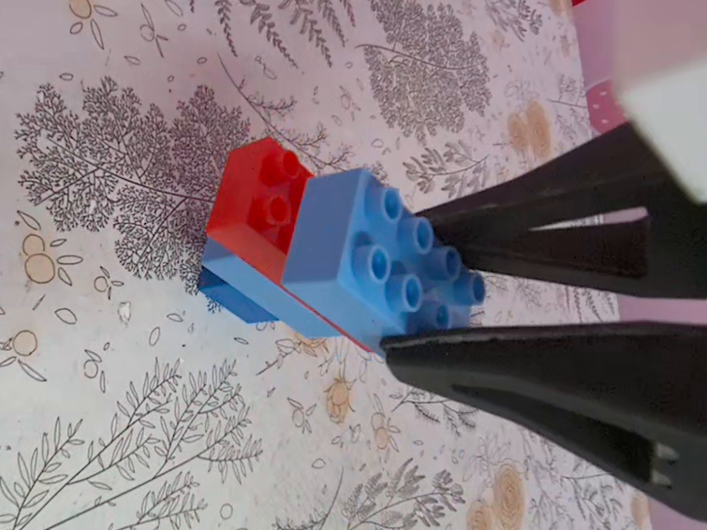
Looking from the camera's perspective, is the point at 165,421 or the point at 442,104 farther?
the point at 442,104

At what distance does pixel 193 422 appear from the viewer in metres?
0.240

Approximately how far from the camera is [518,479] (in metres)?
0.452

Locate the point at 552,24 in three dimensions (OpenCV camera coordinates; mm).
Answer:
(158, -195, 615)

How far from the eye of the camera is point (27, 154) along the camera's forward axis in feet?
0.630

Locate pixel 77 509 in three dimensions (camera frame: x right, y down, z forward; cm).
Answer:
(-9.1, 7.7, 19.4)

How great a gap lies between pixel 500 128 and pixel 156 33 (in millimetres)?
311

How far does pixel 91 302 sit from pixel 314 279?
0.094m

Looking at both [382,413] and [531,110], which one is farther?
[531,110]

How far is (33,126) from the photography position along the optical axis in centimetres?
19.5

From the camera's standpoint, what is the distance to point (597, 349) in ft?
0.498

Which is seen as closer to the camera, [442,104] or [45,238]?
[45,238]

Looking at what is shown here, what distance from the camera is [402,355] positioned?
0.176 meters

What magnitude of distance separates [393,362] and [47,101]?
5.55 inches

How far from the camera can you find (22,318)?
0.185 meters

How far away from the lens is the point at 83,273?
0.675ft

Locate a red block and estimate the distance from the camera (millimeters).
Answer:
(262, 212), 199 millimeters

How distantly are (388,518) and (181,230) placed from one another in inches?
7.00
